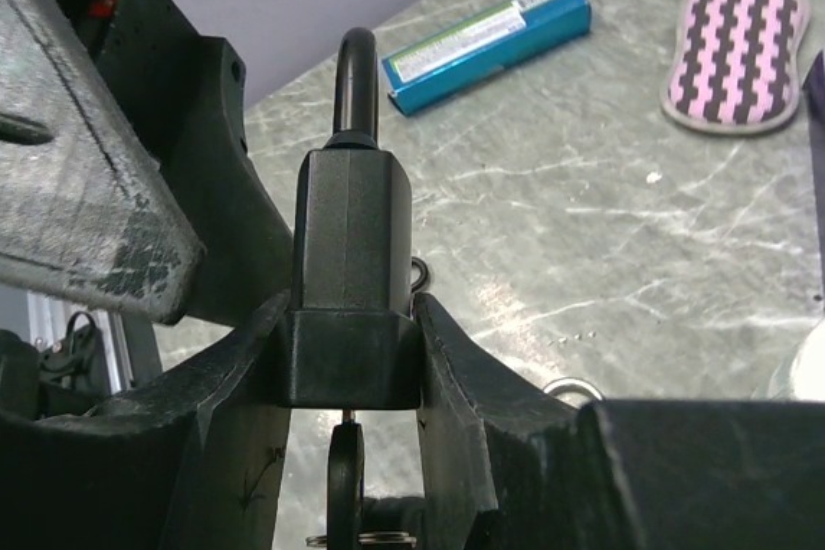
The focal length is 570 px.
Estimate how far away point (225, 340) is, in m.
0.11
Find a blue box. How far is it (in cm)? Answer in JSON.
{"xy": [487, 43], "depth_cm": 50.4}
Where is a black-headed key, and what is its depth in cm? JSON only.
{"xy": [343, 498], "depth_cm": 10.4}
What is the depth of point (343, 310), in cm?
9.8
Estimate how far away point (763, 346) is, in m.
0.35
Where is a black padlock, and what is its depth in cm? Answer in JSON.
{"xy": [353, 245], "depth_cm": 10.3}
